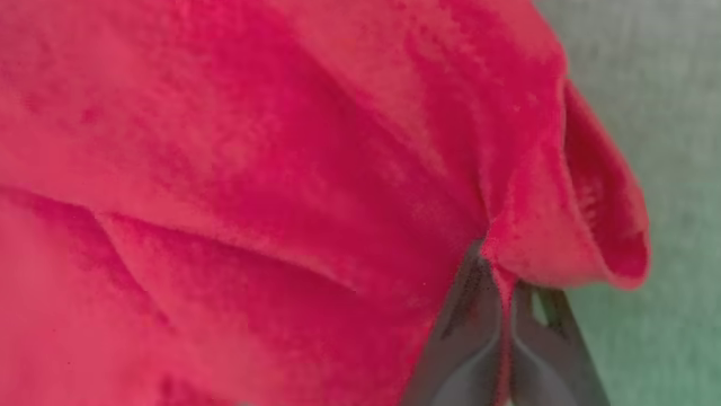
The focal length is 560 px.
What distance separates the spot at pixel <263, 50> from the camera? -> 11 centimetres.
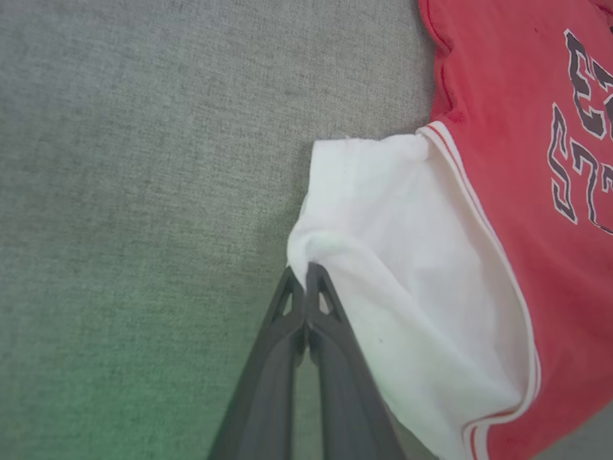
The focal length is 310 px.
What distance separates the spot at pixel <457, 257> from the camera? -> 14 centimetres.
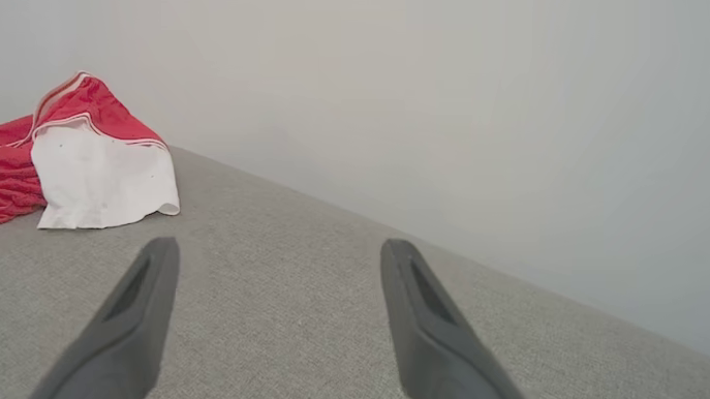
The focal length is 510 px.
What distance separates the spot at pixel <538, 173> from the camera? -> 57 centimetres.
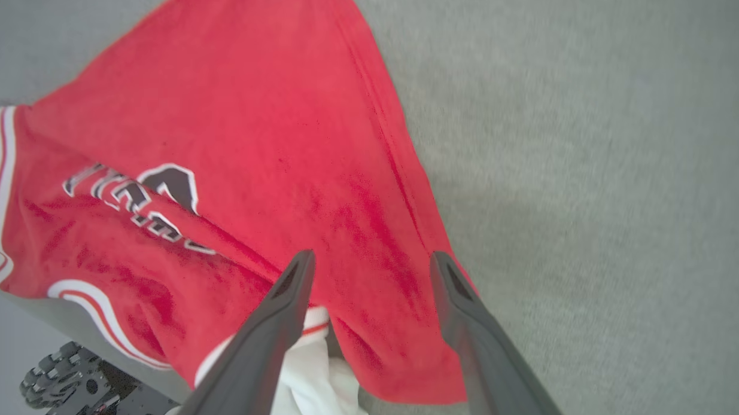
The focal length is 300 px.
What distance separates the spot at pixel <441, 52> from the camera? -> 22 centimetres.
